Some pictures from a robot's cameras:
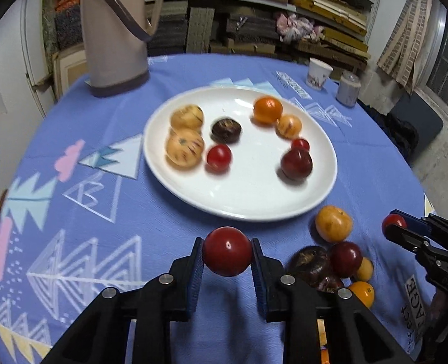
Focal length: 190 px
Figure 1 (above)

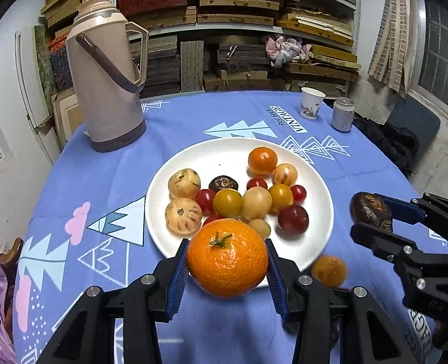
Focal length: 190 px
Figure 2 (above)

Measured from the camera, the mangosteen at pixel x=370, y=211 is eleven centimetres away.
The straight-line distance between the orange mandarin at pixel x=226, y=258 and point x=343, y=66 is one hundred seventy-four centimetres.
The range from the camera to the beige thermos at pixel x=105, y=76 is twenty-nine centimetres.
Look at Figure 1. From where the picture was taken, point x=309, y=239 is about nineteen centimetres away.
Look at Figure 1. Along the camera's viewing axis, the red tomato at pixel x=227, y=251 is ten centimetres out.
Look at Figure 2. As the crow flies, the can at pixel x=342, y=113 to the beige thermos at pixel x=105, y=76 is fifty-eight centimetres.
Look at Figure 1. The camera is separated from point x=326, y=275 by fifteen centimetres.
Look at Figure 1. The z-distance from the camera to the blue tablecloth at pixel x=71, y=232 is sixteen centimetres.
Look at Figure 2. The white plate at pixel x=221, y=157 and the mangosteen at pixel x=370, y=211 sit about twenty-six centimetres from each other.
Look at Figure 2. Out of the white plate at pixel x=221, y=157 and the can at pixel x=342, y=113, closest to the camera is the white plate.
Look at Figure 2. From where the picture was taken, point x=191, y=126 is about forty-five centimetres away.
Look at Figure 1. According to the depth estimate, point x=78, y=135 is twenty-seven centimetres from the camera.
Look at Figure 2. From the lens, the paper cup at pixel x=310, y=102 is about forty-seven centimetres away.
